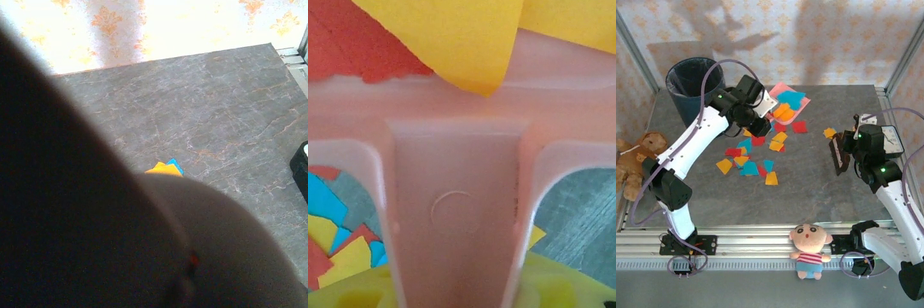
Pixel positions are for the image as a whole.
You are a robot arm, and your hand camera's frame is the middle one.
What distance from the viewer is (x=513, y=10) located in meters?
0.07

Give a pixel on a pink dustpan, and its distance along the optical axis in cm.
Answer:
(455, 147), 6.0 cm

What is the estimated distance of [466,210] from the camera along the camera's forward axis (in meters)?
0.06

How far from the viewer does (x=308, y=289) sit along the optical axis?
12.22 inches

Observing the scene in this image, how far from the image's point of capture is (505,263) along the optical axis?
0.06m

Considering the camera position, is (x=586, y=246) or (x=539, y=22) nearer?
(x=539, y=22)

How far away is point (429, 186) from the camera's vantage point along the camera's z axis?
6.1cm

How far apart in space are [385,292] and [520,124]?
4.4cm

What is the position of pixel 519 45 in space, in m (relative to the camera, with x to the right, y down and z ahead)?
(0.013, -0.025, 0.077)

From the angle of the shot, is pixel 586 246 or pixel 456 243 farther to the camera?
pixel 586 246

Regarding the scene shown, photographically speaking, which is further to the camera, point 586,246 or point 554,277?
point 586,246

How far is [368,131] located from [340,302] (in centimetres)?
3.6

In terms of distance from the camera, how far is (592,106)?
71 mm

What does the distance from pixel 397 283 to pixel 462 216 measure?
0.02 m

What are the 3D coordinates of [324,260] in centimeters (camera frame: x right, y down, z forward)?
(-12.8, 9.9, 31.2)

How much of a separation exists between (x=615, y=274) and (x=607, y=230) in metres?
0.04

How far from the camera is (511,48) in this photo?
74 mm

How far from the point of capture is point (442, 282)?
6.8 cm
